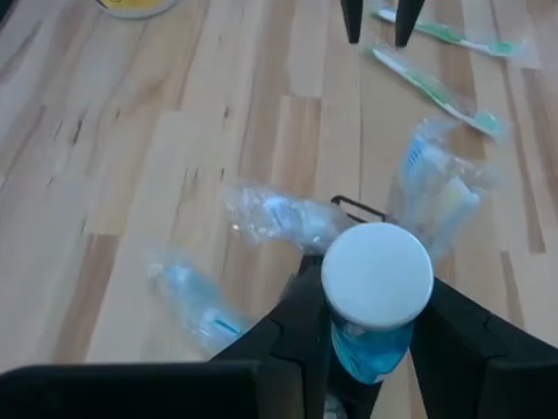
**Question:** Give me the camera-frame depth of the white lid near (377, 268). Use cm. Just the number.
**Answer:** 8

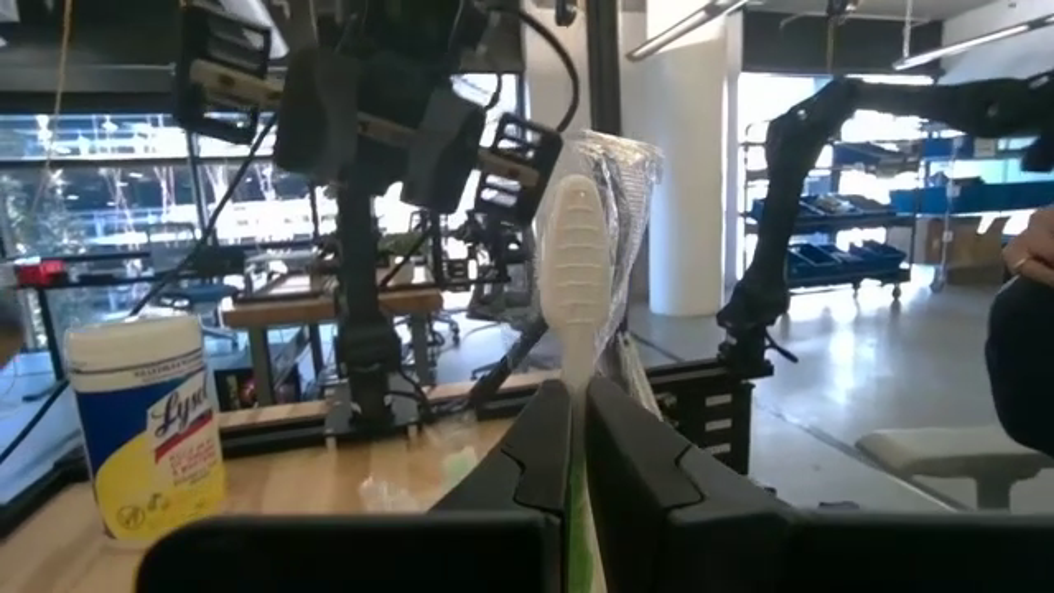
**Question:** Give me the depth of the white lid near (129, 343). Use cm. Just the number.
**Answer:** 48

